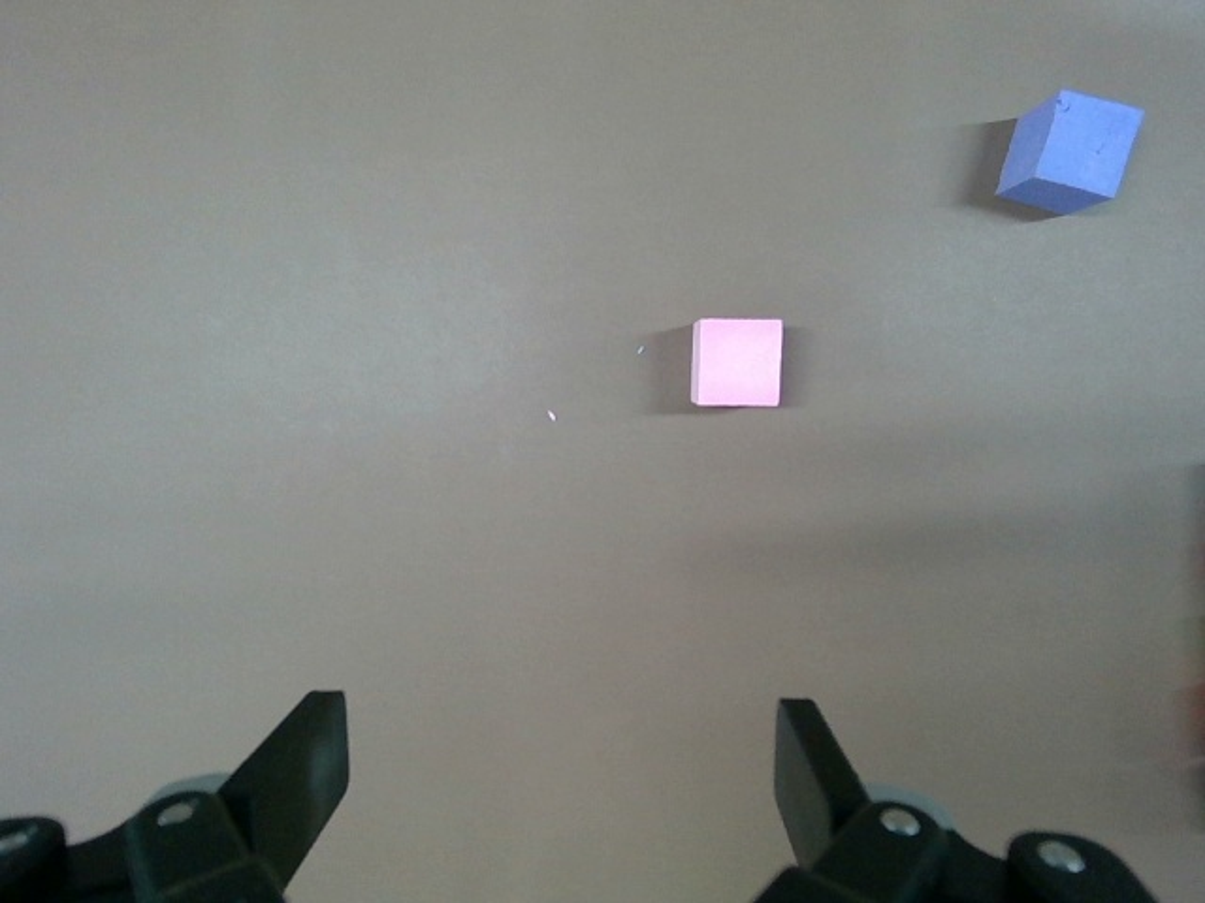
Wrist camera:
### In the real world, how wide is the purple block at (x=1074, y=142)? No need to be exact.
Best guess: 0.08 meters.

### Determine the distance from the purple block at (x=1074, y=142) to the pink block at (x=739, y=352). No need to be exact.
Looks like 0.28 meters.

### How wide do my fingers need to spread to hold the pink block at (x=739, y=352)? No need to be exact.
About 0.06 meters.

